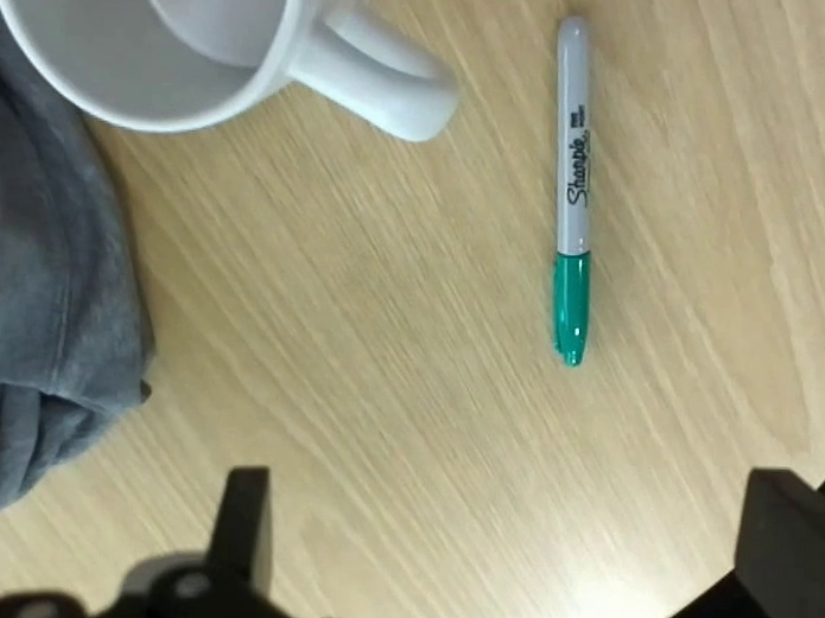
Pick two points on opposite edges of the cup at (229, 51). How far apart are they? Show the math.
Actual span ~ 12.0 cm
Endpoints: (20, 45), (437, 58)
Apparent span = sqrt((437 - 20)**2 + (58 - 45)**2) = 417 px
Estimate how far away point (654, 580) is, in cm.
42.3
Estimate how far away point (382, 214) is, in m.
0.354
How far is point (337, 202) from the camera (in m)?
0.354
